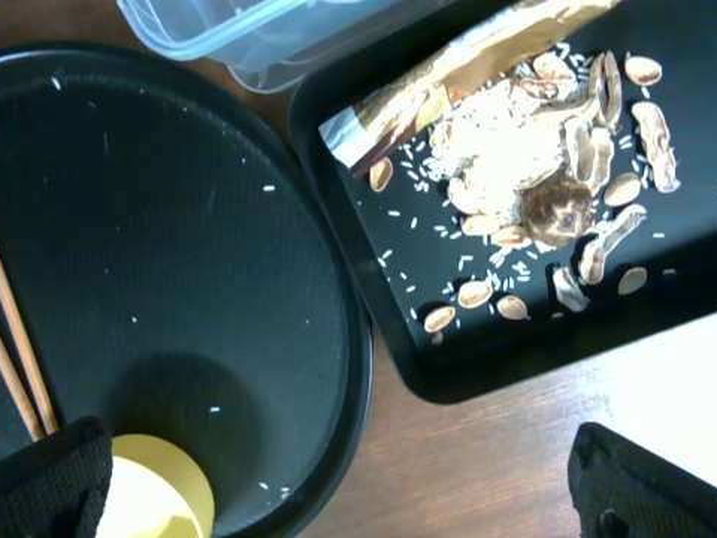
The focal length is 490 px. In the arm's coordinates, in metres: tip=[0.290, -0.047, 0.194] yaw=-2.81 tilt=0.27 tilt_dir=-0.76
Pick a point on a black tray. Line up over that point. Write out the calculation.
Black tray: at (701, 269)
Going straight down, the gripper lands at: (382, 266)
Error right in the picture ≈ 0.173 m
Error up in the picture ≈ 0.003 m
Picture right, in the arm's axes = (cos(yaw), sin(yaw)) = (cos(-2.81), sin(-2.81)) = (-0.946, -0.326)
Picture up, in the arm's axes = (-sin(yaw), cos(yaw)) = (0.326, -0.946)
Move = error right × picture right + error up × picture up = 0.173 × (-0.946, -0.326) + 0.003 × (0.326, -0.946) = (-0.163, -0.059) m
Target = tip + move = (0.290, -0.047) + (-0.163, -0.059) = (0.127, -0.106) m
Distance to move = √((-0.163)² + (-0.059)²) = 0.173 m
Lined up to begin with (within 0.02 m)? 0.173 ≥ 0.02, so no
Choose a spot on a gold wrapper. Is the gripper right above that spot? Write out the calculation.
Gold wrapper: at (463, 75)
Going straight down, the gripper lands at: (382, 266)
Error right in the picture ≈ 0.040 m
Error up in the picture ≈ 0.103 m
Picture right, in the arm's axes = (cos(yaw), sin(yaw)) = (cos(-2.81), sin(-2.81)) = (-0.946, -0.326)
Picture up, in the arm's axes = (-sin(yaw), cos(yaw)) = (0.326, -0.946)
Move = error right × picture right + error up × picture up = 0.040 × (-0.946, -0.326) + 0.103 × (0.326, -0.946) = (-0.004, -0.110) m
Target = tip + move = (0.290, -0.047) + (-0.004, -0.110) = (0.286, -0.157) m
Distance to move = √((-0.004)² + (-0.110)²) = 0.110 m
Lined up (within 0.02 m)? 0.110 ≥ 0.02, so no
